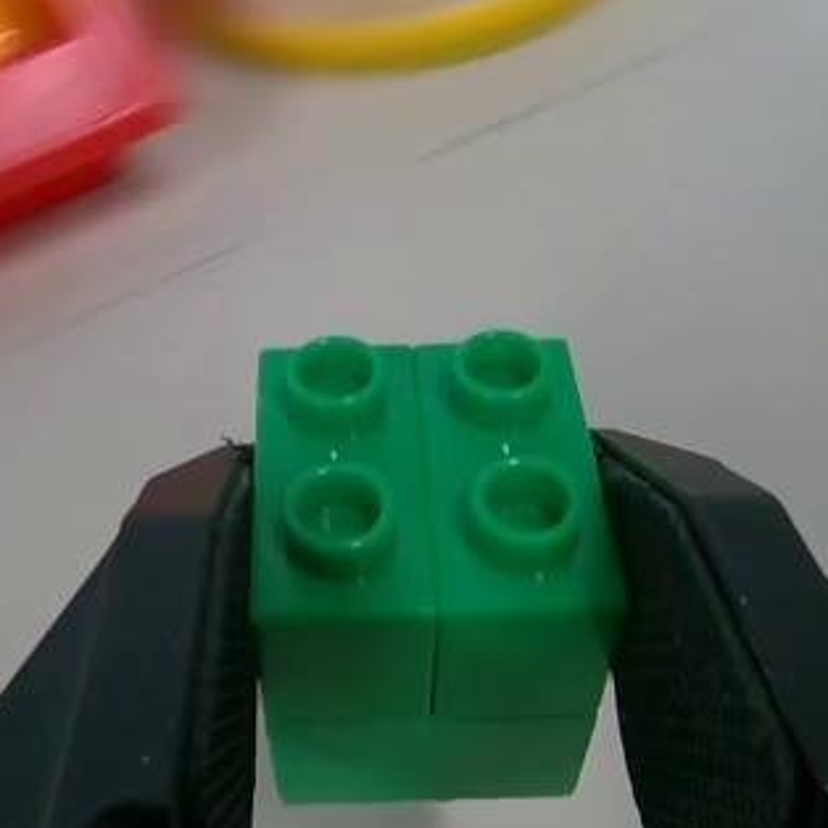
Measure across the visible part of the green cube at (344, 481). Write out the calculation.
Actual size: about 3.4 cm
Edges: (344, 338), (344, 721)
Apparent size = 721 - 338 = 383 px
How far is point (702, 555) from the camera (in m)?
0.070
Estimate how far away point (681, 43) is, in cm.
30.0
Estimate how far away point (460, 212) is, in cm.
26.2
